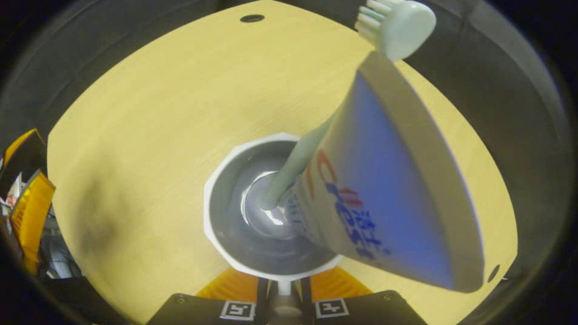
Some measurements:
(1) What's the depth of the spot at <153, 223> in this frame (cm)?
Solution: Approximately 19.2cm
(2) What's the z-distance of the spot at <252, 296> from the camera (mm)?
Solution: Approximately 75mm
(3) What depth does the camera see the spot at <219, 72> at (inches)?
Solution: Approximately 10.1in
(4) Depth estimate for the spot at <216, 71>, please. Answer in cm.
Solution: Approximately 25.8cm
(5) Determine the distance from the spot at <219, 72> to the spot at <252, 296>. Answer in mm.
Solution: Approximately 311mm
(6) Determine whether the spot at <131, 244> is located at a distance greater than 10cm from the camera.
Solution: Yes
